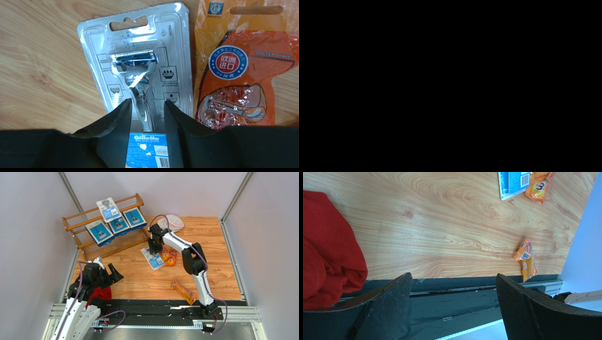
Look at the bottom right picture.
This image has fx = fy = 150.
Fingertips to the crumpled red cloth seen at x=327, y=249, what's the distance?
The crumpled red cloth seen at x=327, y=249 lies roughly 15.7 cm from the fingertips.

